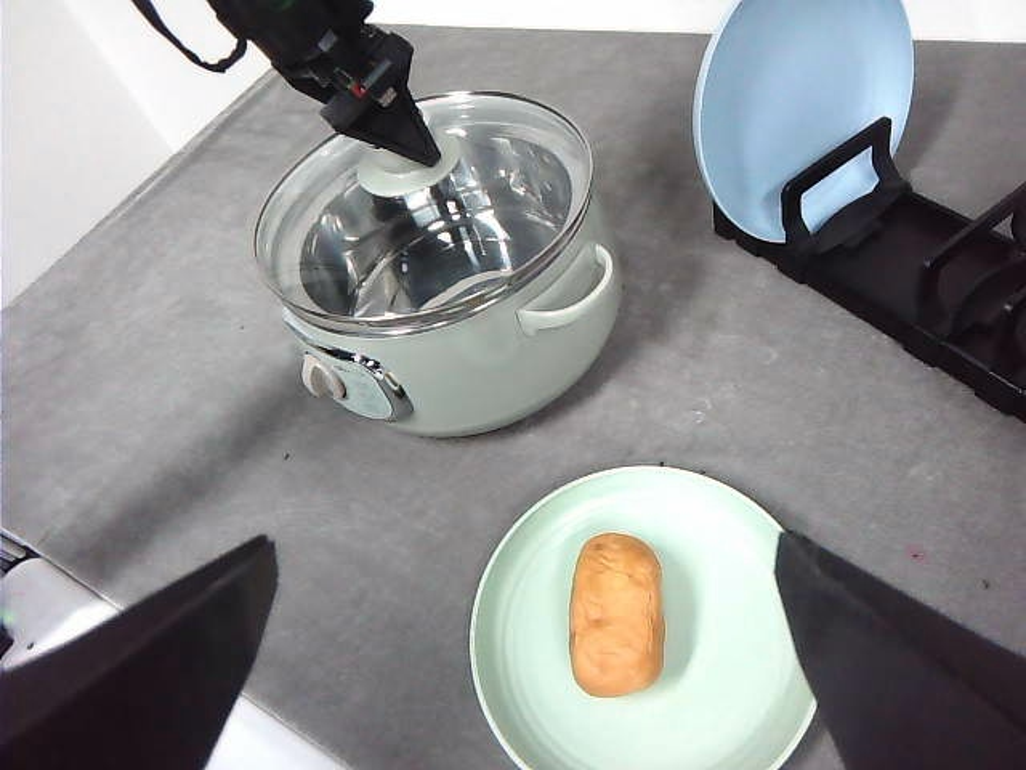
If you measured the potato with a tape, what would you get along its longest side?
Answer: It measures roughly 8.8 cm.
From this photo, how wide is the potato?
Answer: Looks like 5.1 cm.
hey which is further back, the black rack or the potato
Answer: The farther one is the black rack.
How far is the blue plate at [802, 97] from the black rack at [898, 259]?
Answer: Best guess: 14.1 cm.
